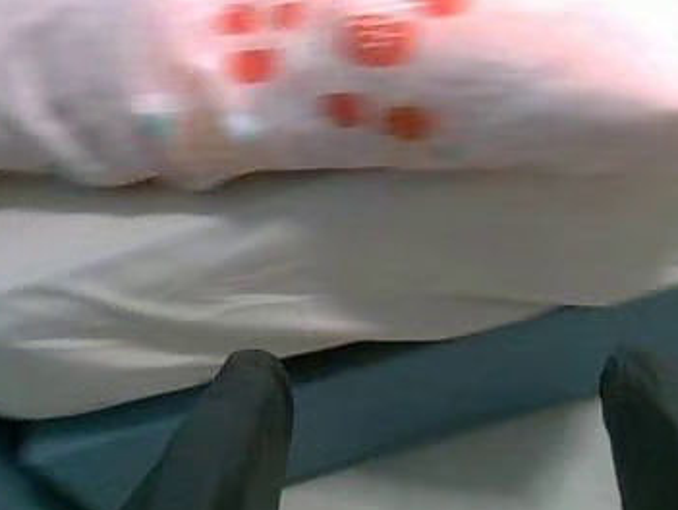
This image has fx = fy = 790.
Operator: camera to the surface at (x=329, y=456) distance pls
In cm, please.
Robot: 81.4 centimetres
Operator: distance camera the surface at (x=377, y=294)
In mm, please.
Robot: 614 millimetres
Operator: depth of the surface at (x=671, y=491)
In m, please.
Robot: 0.078 metres
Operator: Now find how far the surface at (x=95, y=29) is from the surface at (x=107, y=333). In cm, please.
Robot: 22.0 centimetres
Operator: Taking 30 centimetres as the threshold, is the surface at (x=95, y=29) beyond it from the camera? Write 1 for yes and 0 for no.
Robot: 1
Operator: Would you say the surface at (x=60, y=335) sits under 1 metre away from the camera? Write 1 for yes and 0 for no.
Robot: 1
